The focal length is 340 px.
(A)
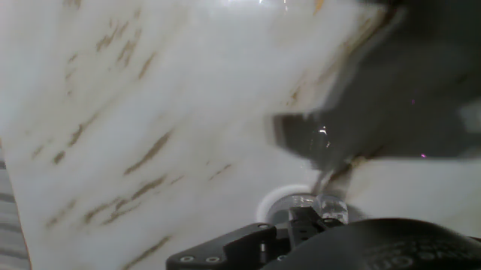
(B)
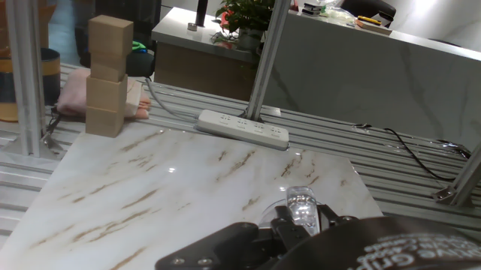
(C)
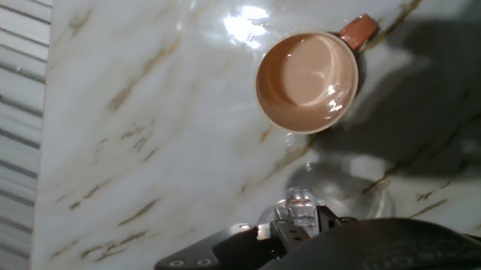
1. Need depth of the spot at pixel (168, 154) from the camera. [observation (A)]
about 31.6 cm
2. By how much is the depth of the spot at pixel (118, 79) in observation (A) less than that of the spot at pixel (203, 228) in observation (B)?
24.3 cm
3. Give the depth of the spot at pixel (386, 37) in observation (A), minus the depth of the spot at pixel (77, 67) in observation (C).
-16.3 cm
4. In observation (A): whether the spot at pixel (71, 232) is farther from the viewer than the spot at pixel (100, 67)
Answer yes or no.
yes
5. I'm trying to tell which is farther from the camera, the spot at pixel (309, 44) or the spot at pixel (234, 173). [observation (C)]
the spot at pixel (234, 173)
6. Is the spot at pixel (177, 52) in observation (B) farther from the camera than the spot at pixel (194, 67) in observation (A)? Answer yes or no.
yes
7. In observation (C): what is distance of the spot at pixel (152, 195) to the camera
about 44.3 cm
